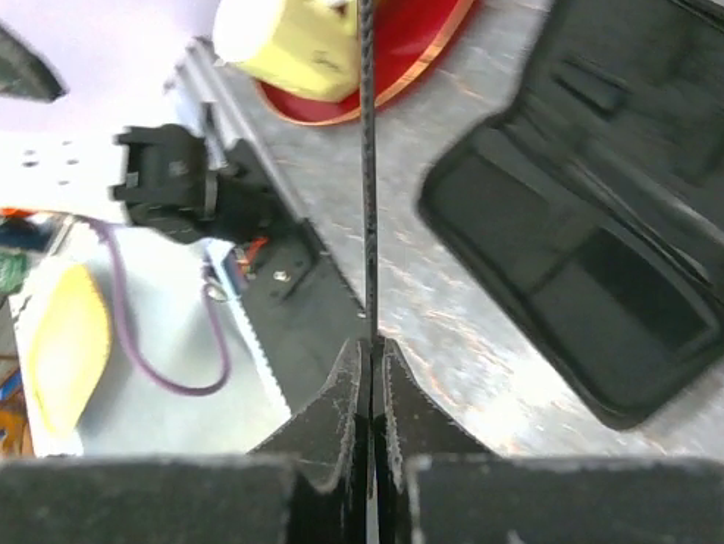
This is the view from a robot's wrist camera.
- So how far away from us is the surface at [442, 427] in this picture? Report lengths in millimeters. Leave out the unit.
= 89
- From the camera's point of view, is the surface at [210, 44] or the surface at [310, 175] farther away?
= surface at [210, 44]
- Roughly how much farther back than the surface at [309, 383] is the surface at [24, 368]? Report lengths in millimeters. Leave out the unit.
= 377
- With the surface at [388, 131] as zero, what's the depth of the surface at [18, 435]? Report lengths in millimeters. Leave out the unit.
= 2072
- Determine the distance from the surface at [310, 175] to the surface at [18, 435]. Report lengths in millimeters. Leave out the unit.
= 2622
